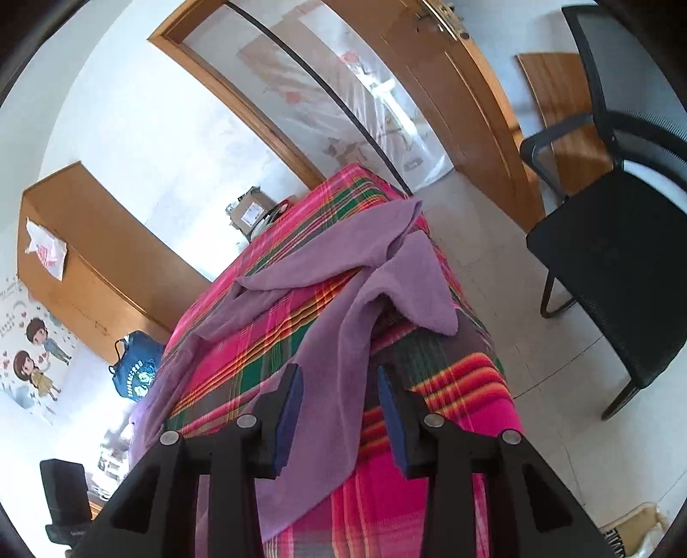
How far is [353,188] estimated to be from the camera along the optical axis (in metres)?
0.41

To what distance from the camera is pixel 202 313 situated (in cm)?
58.3

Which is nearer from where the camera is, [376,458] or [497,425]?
[497,425]

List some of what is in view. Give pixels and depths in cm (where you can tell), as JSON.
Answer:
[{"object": "cardboard box", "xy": [251, 213], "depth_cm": 127.5}, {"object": "black mesh chair", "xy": [623, 258]}, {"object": "wooden cabinet", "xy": [99, 258]}, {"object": "wooden door", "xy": [472, 107], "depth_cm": 62.8}, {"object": "blue bag", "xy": [138, 374], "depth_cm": 80.5}]

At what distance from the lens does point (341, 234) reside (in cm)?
28.4

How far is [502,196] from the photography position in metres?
0.94

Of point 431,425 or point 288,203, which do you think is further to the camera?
point 288,203

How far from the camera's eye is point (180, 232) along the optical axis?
1413 millimetres

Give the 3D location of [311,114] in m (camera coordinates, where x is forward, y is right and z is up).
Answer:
(1.276, -0.175, 1.105)

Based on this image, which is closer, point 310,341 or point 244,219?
point 310,341

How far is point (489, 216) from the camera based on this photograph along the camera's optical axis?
1080 mm

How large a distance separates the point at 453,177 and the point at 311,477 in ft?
5.82

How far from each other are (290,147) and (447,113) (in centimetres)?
81.6

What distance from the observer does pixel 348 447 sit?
13.6 centimetres

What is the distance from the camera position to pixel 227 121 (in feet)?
3.42

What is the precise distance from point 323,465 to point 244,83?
1757 mm

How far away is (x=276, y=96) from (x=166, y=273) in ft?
4.13

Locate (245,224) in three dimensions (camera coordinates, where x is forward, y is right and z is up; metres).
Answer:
(1.303, -0.511, 0.407)
